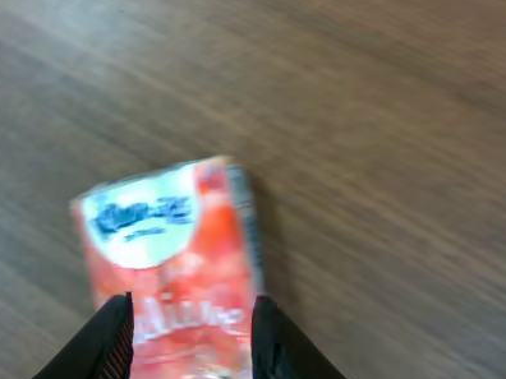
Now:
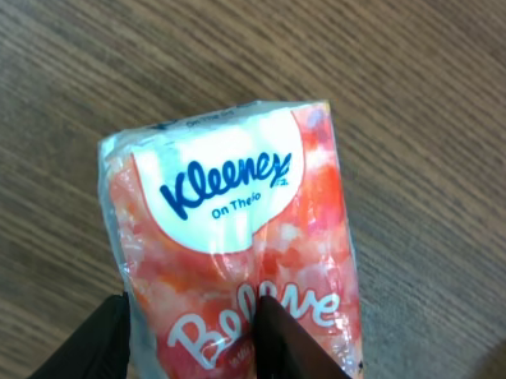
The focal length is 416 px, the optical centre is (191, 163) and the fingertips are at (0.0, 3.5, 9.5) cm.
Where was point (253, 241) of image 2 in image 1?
[161, 263]
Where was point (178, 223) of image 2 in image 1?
[103, 245]
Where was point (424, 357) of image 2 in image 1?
out of view
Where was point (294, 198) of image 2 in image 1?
[193, 230]
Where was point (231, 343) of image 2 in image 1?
[148, 342]
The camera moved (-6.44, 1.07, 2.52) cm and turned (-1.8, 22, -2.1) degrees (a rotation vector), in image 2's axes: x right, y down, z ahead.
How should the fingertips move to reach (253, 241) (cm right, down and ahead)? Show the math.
In image 1: (161, 263)
Lens distortion: small
Corrected for the turn = (161, 263) rotated by (1.8, -22, 2.1) degrees = (-16, 255)
Shift in x = -16 - 253 = -269 px
Pixels from centre = -16 - 191 = -207 px
Depth = (focal length * move right - pixels from centre * move ahead) / shift = (416 * (-6.44) - (-207) * 2.52) / (-269) = (-2679.04 - (-521.64)) / (-269) = -2157.4 / (-269) = 8.0 cm
Right of the camera = (x - centre x) * depth / focal length = (253 - 191) * 8.0 / 416 = 1.2 cm
Down from the camera = (y - centre y) * depth / focal length = (241 - 163) * 8.0 / 416 = 1.5 cm
From the fingertips = (right, down, depth) - fingertips = (1.2, 1.5, 8.0) - (0.0, 3.5, 9.5) = (1.2, -2.0, -1.5) cm
If I closed now, would that point be between the fingertips? no
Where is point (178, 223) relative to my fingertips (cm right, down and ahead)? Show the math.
In image 1: (103, 245)
Lens distortion: small
Corrected for the turn = (103, 245) rotated by (1.8, -22, 2.1) degrees = (-91, 238)
Shift in x = -91 - 178 = -269 px
Pixels from centre = -91 - 191 = -282 px
Depth = (focal length * move right - pixels from centre * move ahead) / shift = (416 * (-6.44) - (-282) * 2.52) / (-269) = (-2679.04 - (-710.64)) / (-269) = -1968.4 / (-269) = 7.3 cm
Right of the camera = (x - centre x) * depth / focal length = (178 - 191) * 7.3 / 416 = -0.2 cm
Down from the camera = (y - centre y) * depth / focal length = (223 - 163) * 7.3 / 416 = 1.1 cm
From the fingertips = (right, down, depth) - fingertips = (-0.2, 1.1, 7.3) - (0.0, 3.5, 9.5) = (-0.2, -2.4, -2.2) cm
If I closed now, would that point be between the fingertips? no
